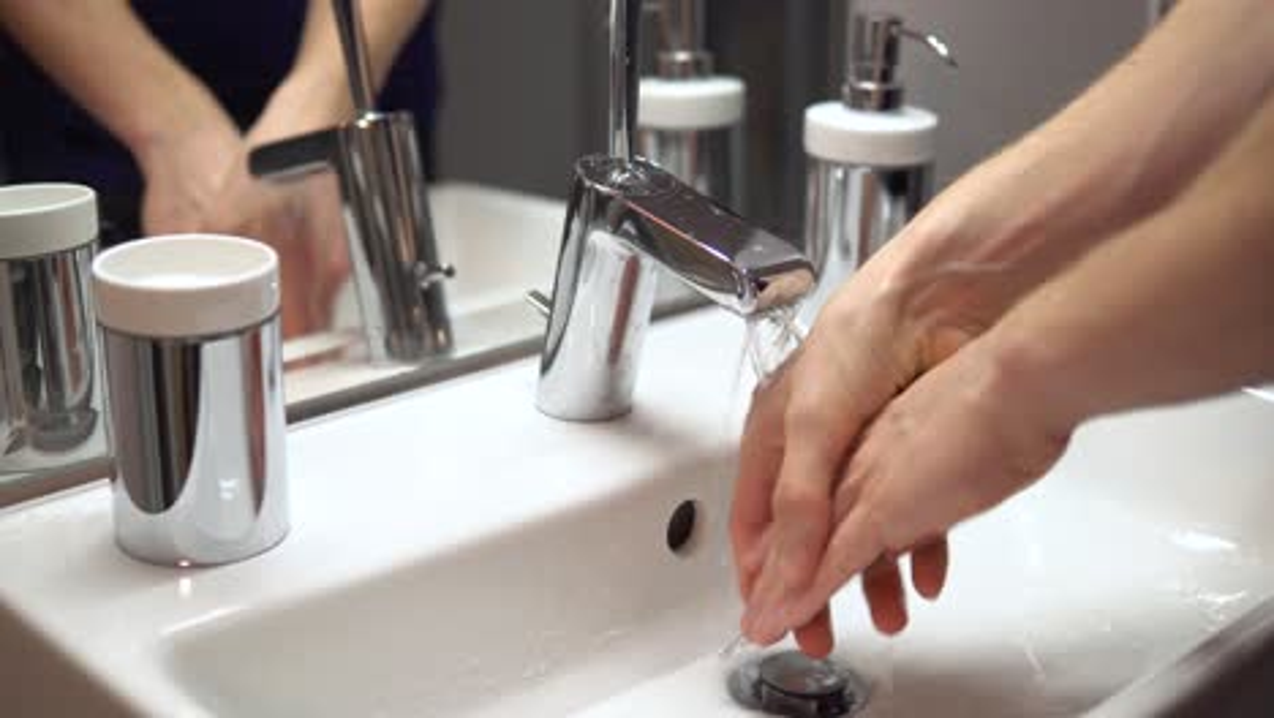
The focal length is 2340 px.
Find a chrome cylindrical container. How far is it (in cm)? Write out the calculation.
Location: (194, 398)
Endpoints: (183, 237), (205, 564)
Size in pixels = √((205 − 183)² + (564 − 237)²) = 328 px
Actual size ≈ 12.1 cm
Depth = focal length × actual size ÷ size in pixels = 2340 × 12.1 ÷ 328 = 86.3 cm
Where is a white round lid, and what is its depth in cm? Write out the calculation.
Location: (186, 286)
Endpoints: (93, 289), (276, 281)
Size in pixels = √((276 − 93)² + (289 − 281)²) = 183 px
Actual size ≈ 6.6 cm
Depth = focal length × actual size ÷ size in pixels = 2340 × 6.6 ÷ 183 = 84.4 cm
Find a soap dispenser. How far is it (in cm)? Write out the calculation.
Location: (867, 153)
Endpoints: (815, 311), (896, 17)
Size in pixels = √((896 − 815)² + (311 − 17)²) = 305 px
Actual size ≈ 14.6 cm
Depth = focal length × actual size ÷ size in pixels = 2340 × 14.6 ÷ 305 = 112.0 cm
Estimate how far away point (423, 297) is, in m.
1.06
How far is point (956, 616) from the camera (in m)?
0.99
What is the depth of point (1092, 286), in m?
0.74
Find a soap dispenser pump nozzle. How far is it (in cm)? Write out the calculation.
Location: (883, 61)
Endpoints: (850, 104), (905, 25)
Size in pixels = √((905 − 850)² + (104 − 25)²) = 96 px
Actual size ≈ 4.6 cm
Depth = focal length × actual size ÷ size in pixels = 2340 × 4.6 ÷ 96 = 112.1 cm
